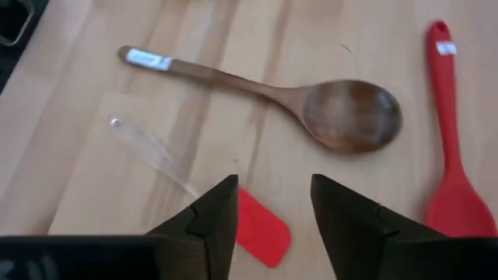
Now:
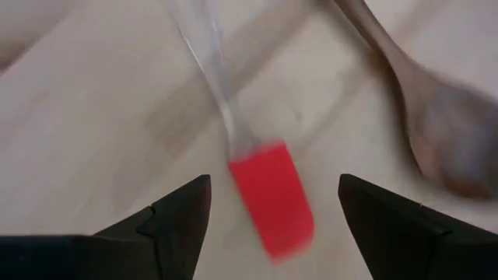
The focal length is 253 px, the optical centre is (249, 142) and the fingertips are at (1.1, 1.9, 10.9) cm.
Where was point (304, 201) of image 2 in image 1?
[276, 217]
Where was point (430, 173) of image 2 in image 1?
[340, 145]
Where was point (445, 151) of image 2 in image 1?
[340, 126]
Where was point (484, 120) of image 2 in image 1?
[350, 93]
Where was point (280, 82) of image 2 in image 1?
[213, 148]
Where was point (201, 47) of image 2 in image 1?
[152, 156]
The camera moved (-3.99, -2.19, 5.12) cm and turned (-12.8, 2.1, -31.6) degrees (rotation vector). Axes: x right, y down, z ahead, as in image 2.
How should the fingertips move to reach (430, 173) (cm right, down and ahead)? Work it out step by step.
Same point in image 1: (340, 145)
Lens distortion: small
Without the rotation = (340, 145) rotated by (12.8, -2.1, 31.6) degrees = (330, 136)
Parallax in x = 330 - 430 = -100 px
Pixels from centre = 330 - 249 = 81 px
Depth = (focal length * move right - pixels from centre * move ahead) / parallax = (253 * (-3.99) - 81 * 5.12) / (-100) = (-1009.47 - 414.72) / (-100) = -1424.19 / (-100) = 14.2 cm
Right of the camera ~ 10.3 cm
Down from the camera ~ 1.8 cm
From the fingertips = (right, down, depth) - fingertips = (10.3, 1.8, 14.2) - (1.1, 1.9, 10.9) = (9.2, -0.1, 3.3) cm
Between the fingers? no
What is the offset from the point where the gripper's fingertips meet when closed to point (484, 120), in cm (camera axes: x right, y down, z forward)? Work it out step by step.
Same point in image 1: (350, 93)
Lens distortion: small
Without the rotation = (350, 93) rotated by (12.8, -2.1, 31.6) degrees = (370, 97)
Parallax in x = 370 - 484 = -114 px
Pixels from centre = 370 - 249 = 121 px
Depth = (focal length * move right - pixels from centre * move ahead) / parallax = (253 * (-3.99) - 121 * 5.12) / (-114) = (-1009.47 - 619.52) / (-114) = -1628.99 / (-114) = 14.3 cm
Right of the camera = (x - centre x) * depth / focal length = (484 - 249) * 14.3 / 253 = 13.3 cm
Down from the camera = (y - centre y) * depth / focal length = (120 - 142) * 14.3 / 253 = -1.2 cm
From the fingertips = (right, down, depth) - fingertips = (13.3, -1.2, 14.3) - (1.1, 1.9, 10.9) = (12.2, -3.1, 3.4) cm
Between the fingers? no
